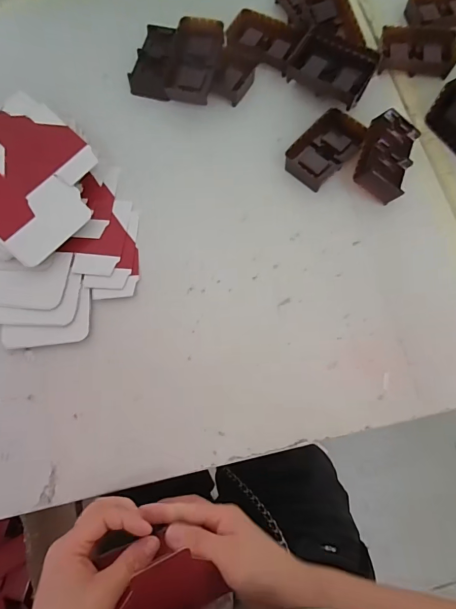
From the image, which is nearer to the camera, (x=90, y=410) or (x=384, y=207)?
(x=90, y=410)

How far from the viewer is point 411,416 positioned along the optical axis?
1.203ft

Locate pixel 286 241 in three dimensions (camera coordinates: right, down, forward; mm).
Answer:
(68, -72, 426)

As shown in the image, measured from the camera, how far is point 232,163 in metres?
0.461

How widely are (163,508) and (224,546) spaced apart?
0.064 metres

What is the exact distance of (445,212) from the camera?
43.6 centimetres

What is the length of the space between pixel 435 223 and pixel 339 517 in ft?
1.338

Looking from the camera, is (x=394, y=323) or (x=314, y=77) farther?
(x=314, y=77)

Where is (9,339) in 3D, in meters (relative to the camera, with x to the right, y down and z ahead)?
(-0.232, 0.037, 0.392)

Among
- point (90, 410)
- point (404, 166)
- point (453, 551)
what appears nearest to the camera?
point (90, 410)

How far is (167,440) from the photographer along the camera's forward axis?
36.5cm

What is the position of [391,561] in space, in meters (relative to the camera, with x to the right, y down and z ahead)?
(0.446, 0.698, 0.989)

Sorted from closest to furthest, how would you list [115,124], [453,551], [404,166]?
[404,166], [115,124], [453,551]

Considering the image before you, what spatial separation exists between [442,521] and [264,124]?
3.686 ft

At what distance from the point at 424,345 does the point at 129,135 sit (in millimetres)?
429

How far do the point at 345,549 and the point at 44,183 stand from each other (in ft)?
1.893

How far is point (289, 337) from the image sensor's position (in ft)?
1.290

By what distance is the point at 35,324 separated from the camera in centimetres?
39.8

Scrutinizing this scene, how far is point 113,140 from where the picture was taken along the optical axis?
47.1 cm

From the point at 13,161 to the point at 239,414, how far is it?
1.247 ft

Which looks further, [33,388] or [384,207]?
[384,207]

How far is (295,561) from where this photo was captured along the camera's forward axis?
0.978 feet

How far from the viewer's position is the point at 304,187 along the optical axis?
44.6 cm
